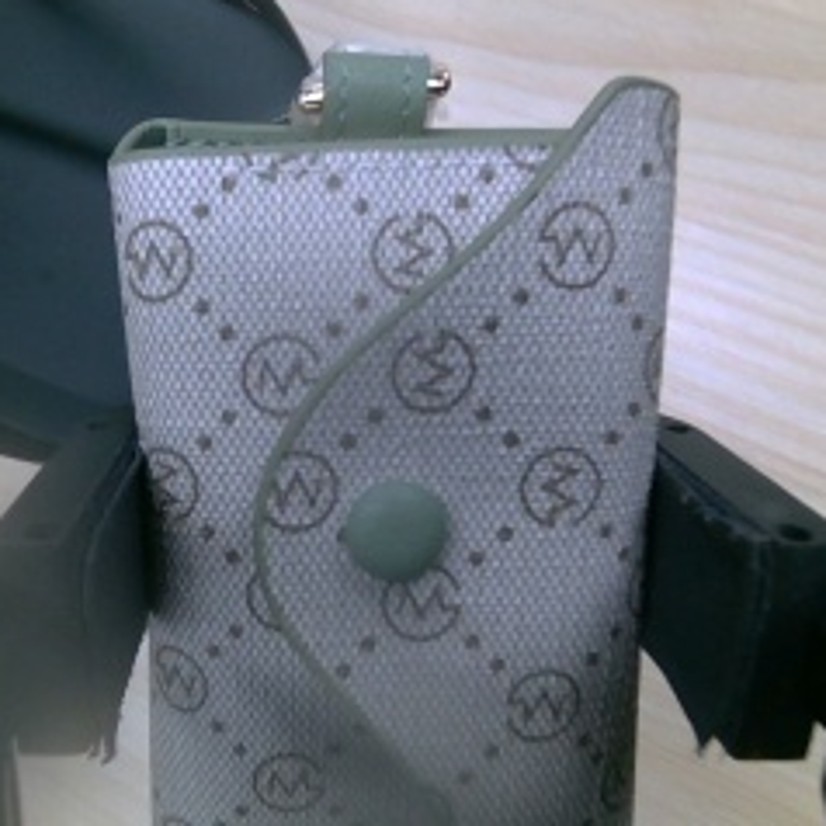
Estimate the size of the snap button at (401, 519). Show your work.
Physical size ≈ 1.0 cm
Opposite edges: (374, 575), (419, 485)
Size in pixels = √((419 − 374)² + (575 − 485)²) = 101 px
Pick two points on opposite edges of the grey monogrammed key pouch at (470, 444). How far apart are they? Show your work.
Physical size ≈ 5.3 cm
Opposite edges: (144, 444), (650, 444)
Size in pixels = 650 − 144 = 506 px
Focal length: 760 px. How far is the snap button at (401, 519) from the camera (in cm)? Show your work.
Distance = focal length × physical size / size in pixels = 760 × 1.0 / 101 = 7.5 cm
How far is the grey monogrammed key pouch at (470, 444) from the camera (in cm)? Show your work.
Distance = focal length × physical size / size in pixels = 760 × 5.3 / 506 = 8.0 cm
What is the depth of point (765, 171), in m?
0.197
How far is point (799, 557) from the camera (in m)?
0.066
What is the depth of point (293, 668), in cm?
8.1
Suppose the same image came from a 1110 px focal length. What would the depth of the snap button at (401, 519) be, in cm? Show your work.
Distance = focal length × physical size / size in pixels = 1110 × 1.0 / 101 = 11.0 cm
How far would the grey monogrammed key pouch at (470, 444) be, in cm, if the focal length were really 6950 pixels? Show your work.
Distance = focal length × physical size / size in pixels = 6950 × 5.3 / 506 = 72.8 cm
